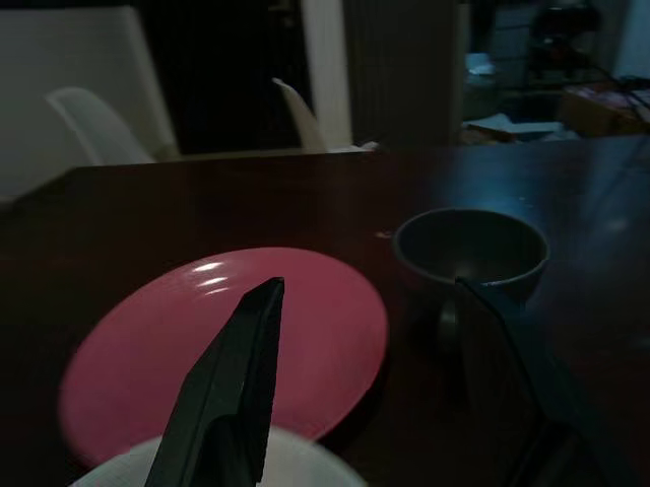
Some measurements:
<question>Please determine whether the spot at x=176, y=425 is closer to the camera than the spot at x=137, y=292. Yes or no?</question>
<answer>yes</answer>
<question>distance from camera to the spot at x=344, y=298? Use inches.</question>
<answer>11.6 inches</answer>
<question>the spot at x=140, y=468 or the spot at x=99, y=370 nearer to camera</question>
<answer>the spot at x=140, y=468</answer>
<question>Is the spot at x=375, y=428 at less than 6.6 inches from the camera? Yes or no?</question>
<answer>no</answer>
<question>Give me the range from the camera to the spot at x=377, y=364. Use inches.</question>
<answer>9.1 inches</answer>
